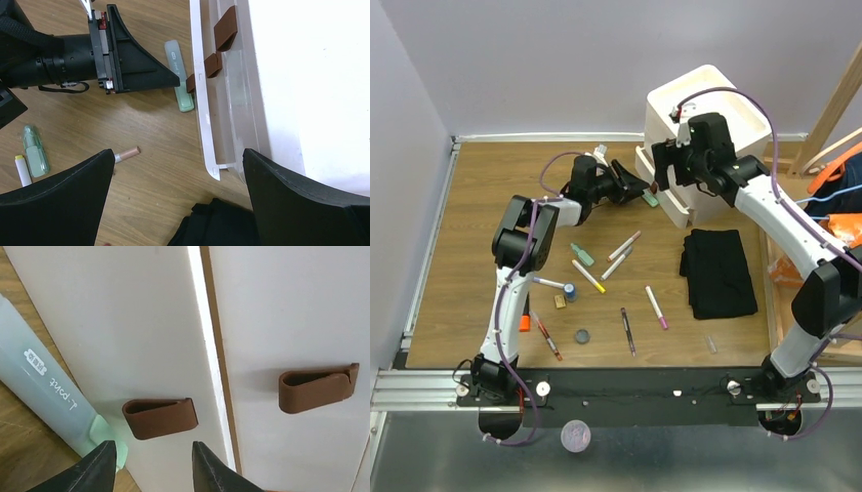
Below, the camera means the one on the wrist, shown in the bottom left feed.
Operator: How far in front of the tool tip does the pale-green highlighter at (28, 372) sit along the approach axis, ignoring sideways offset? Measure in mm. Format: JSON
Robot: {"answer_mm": 8}
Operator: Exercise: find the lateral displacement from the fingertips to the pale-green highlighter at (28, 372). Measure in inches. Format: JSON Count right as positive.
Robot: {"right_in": -1.9}
